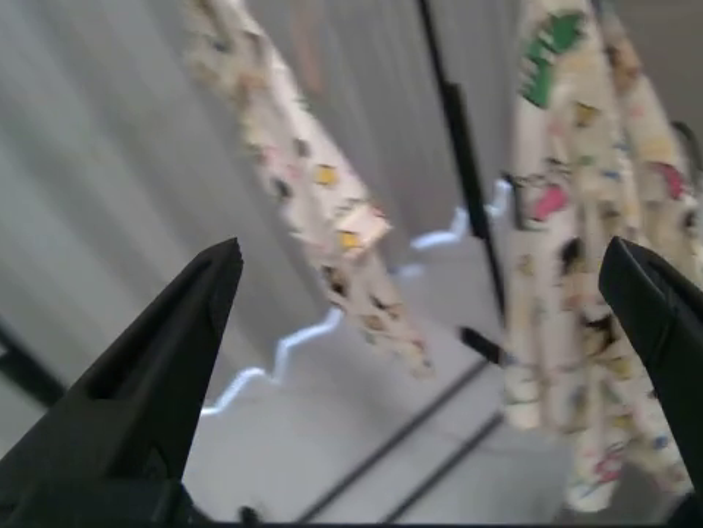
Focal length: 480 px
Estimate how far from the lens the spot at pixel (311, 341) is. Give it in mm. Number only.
1494

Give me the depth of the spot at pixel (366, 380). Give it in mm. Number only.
1304

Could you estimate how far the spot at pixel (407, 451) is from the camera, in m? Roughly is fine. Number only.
1.10

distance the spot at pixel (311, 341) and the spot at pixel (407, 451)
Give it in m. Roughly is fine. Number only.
0.51

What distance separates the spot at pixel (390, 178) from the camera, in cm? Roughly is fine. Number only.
151

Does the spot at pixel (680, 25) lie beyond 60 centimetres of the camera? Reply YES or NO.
YES

